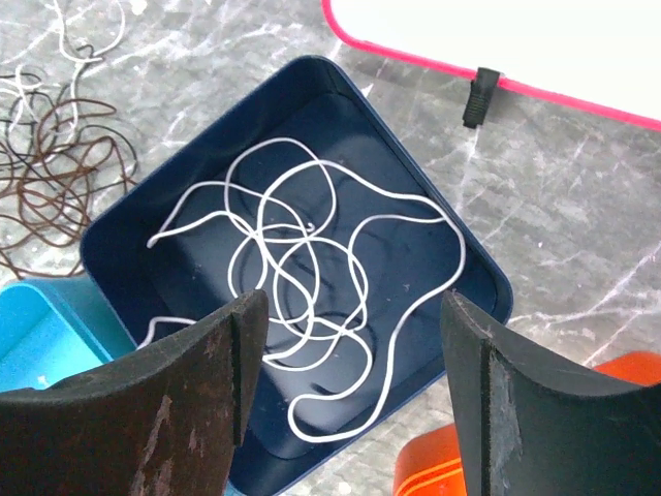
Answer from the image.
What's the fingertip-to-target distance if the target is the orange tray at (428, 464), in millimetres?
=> 137
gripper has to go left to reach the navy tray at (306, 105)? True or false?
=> True
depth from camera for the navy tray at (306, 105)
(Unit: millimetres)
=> 298
